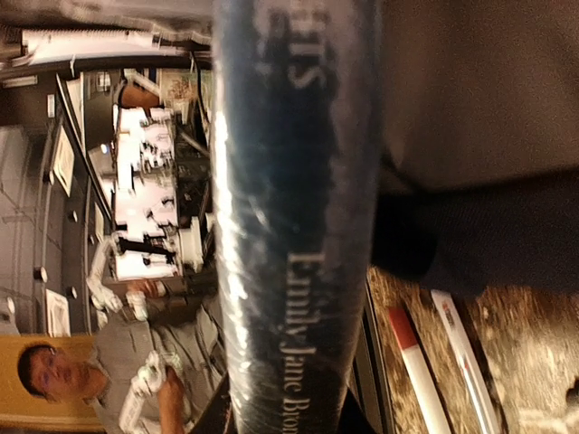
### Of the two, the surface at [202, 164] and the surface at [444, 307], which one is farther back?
surface at [202, 164]

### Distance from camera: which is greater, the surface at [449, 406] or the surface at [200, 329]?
surface at [200, 329]

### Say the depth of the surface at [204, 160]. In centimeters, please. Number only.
369

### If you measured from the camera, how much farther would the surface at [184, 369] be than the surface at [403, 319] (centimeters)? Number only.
71

